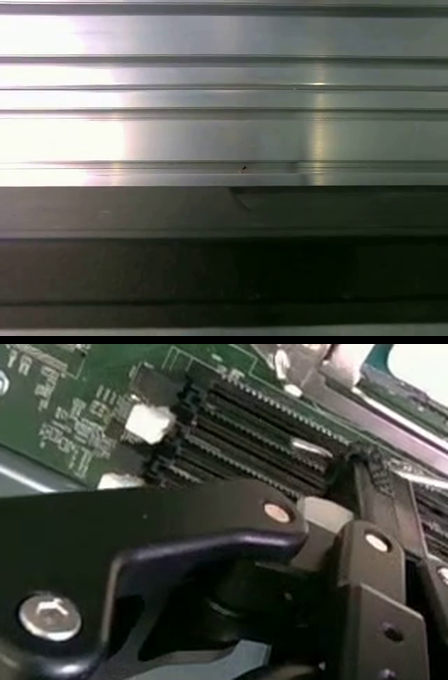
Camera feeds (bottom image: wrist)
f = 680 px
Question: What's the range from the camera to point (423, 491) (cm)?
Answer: 18 centimeters

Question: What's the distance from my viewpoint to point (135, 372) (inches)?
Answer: 7 inches

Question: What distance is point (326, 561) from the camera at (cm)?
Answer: 12 centimeters

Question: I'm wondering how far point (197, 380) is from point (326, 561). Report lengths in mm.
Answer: 67 millimeters

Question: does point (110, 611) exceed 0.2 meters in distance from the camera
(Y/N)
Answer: N

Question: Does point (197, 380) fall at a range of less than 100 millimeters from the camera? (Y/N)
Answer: N

